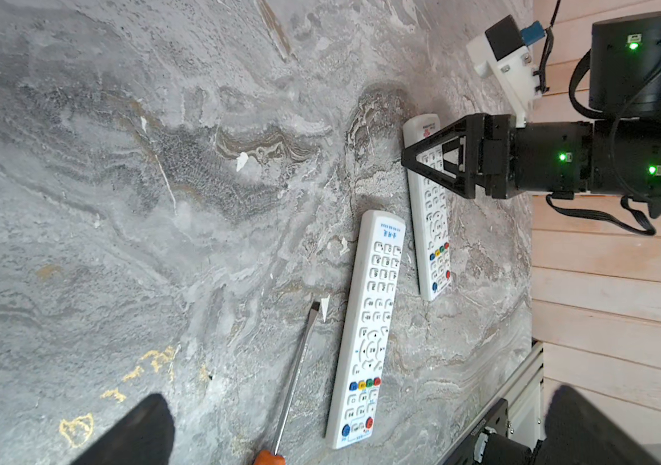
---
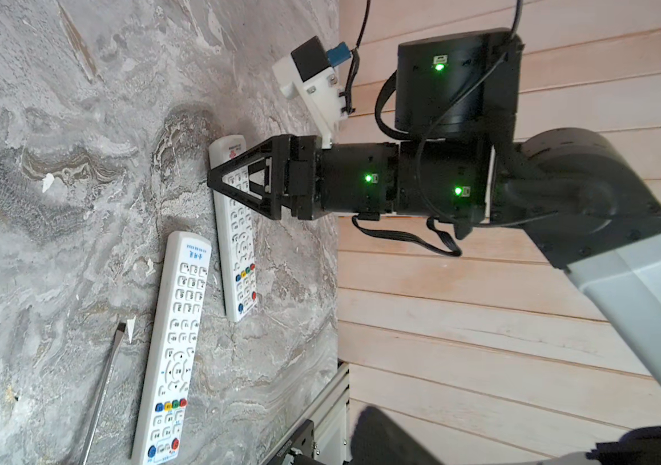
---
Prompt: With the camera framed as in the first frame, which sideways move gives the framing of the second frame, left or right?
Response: Right.

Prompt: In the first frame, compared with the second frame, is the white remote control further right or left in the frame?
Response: Right.

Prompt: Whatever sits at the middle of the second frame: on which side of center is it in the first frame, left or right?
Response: Right.

